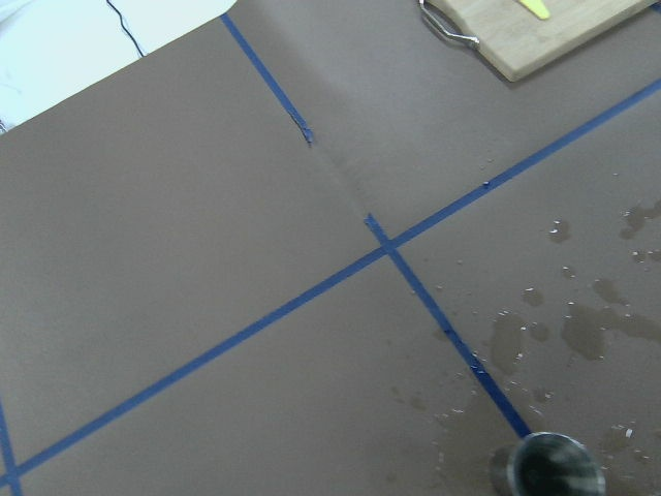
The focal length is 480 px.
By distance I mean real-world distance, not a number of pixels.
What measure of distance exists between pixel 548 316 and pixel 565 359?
37 mm

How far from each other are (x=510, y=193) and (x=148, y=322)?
0.37 metres

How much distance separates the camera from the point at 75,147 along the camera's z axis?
0.59 m

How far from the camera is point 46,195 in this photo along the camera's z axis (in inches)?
22.24

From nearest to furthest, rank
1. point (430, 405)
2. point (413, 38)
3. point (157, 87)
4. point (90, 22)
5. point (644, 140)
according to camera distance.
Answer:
point (430, 405)
point (644, 140)
point (413, 38)
point (157, 87)
point (90, 22)

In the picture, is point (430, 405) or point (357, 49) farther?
point (357, 49)

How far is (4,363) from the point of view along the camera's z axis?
486 mm

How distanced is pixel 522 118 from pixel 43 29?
84.9 centimetres

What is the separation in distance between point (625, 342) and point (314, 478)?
0.28 m

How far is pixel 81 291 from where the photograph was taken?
504mm

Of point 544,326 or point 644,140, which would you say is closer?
point 544,326

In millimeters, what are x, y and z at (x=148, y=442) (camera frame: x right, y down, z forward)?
(-163, 171, 428)

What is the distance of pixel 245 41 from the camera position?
23.85 inches

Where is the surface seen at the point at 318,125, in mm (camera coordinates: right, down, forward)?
(-14, -139, 533)

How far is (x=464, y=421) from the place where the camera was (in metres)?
0.39

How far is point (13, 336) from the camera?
497 mm

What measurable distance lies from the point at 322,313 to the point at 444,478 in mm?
169

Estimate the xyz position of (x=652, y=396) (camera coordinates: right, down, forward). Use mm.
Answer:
(249, 113, 370)

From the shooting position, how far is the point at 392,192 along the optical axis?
1.584 feet

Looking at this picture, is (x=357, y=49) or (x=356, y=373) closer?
(x=356, y=373)

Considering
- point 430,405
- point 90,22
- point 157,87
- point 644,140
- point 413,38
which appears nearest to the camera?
point 430,405

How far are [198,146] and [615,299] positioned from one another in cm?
44.8

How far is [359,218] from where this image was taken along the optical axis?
47.8cm
